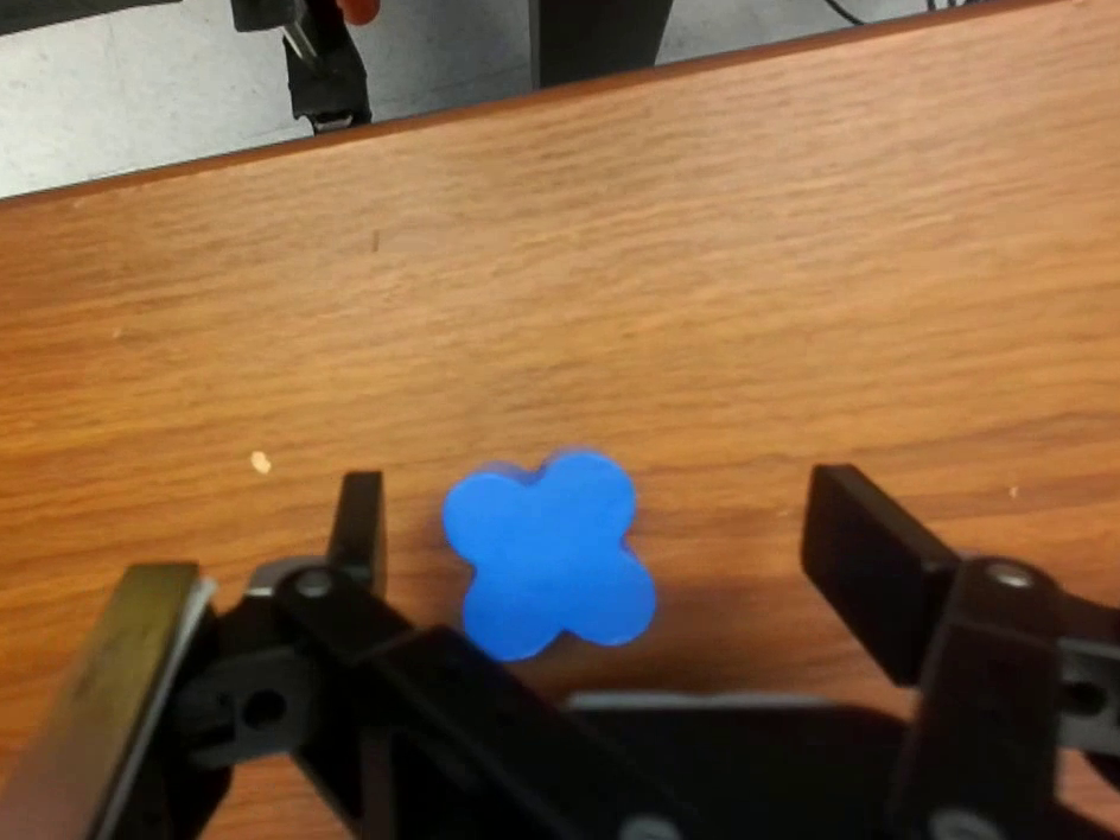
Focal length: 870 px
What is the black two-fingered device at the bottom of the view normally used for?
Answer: Gripping and picking up objects
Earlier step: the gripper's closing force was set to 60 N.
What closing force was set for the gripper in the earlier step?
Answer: The closing force was set to 60 N.
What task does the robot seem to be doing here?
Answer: It seems to be lining up its open gripper to pick up a blue four-lobed piece from the table.
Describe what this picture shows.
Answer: A black two-fingered gripper is open around a blue, four-lobed object on a wood-grain tabletop, with a pale floor visible beyond the table's edge.
For my lab report, what is the width of the blue block at 552,555?
Answer: About 3.0 centimeters.
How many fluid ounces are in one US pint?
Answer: 16 fluid ounces
